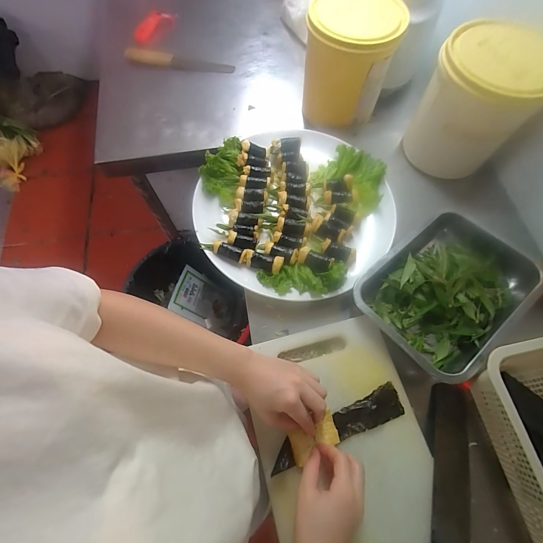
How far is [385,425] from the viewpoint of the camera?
392 mm

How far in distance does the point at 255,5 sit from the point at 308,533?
44.61 inches

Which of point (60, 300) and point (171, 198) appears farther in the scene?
point (171, 198)

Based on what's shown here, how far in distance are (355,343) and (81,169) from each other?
172.6 centimetres

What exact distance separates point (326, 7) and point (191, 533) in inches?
28.81

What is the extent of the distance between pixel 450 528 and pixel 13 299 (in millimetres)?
517

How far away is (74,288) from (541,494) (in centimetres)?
58.1

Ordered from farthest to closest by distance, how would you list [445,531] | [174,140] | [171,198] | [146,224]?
[146,224] > [171,198] > [174,140] > [445,531]

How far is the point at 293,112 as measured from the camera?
70.1 cm

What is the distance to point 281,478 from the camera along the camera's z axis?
1.216ft

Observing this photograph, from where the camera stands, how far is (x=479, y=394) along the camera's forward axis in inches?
15.08

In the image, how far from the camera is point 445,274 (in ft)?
1.441

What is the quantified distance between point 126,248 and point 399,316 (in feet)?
4.753

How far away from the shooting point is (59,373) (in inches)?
7.29

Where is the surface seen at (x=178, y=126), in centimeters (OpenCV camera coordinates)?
(-20.8, -32.5, 65.1)

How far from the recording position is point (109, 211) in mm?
1522

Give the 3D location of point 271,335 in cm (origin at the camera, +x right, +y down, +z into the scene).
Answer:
(0.0, 10.0, 45.3)

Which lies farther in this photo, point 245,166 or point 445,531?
point 245,166

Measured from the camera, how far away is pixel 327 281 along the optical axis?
448 mm

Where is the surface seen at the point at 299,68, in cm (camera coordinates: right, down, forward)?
(7.0, -50.6, 72.7)

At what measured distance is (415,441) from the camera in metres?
0.384

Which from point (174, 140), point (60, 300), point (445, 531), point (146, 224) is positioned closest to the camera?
point (60, 300)
